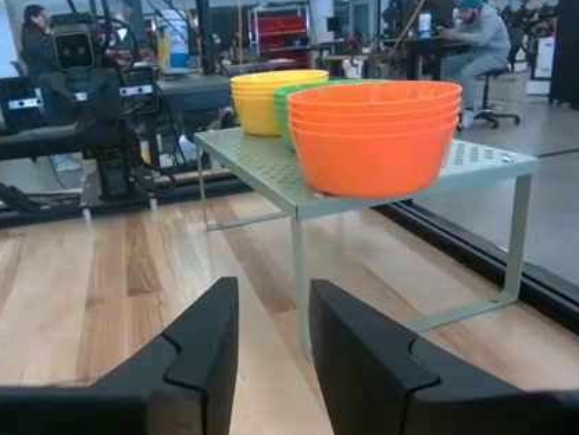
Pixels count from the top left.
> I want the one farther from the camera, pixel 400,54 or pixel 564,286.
pixel 400,54
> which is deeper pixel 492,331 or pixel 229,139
pixel 229,139
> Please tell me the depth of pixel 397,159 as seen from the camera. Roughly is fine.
298 mm
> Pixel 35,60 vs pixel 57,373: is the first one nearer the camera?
no
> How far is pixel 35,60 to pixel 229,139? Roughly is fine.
277 mm
